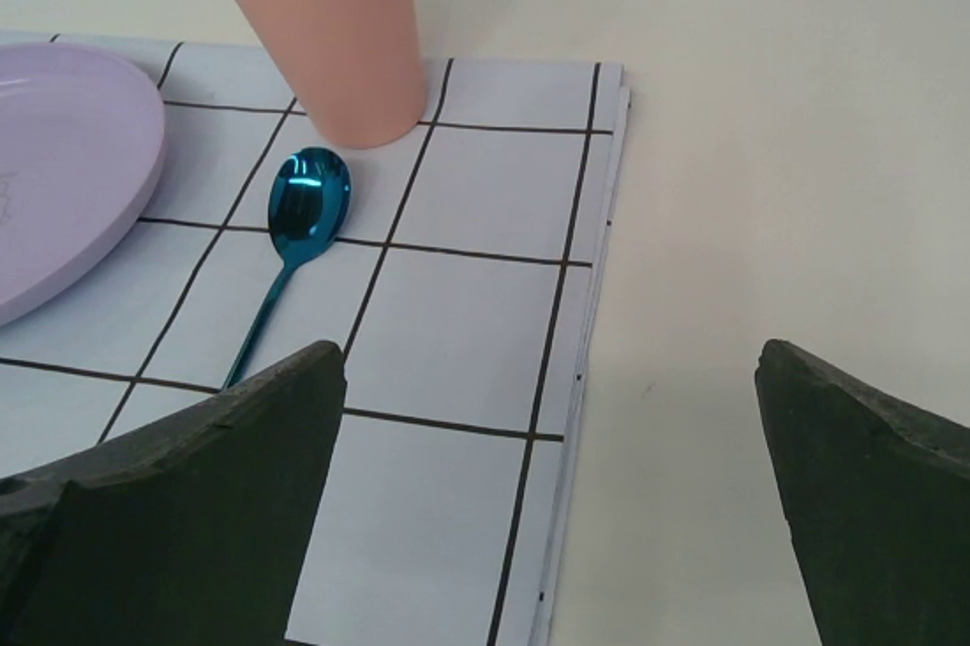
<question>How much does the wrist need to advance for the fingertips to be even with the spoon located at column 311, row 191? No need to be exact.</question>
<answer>Around 0.14m to go.</answer>
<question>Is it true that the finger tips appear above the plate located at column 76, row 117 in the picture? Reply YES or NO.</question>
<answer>NO.</answer>
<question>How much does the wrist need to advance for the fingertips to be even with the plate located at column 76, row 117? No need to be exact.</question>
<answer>Around 0.22m to go.</answer>
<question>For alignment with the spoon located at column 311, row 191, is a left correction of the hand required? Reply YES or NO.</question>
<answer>YES</answer>
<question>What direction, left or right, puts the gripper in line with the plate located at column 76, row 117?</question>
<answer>Left, judging by the image.</answer>
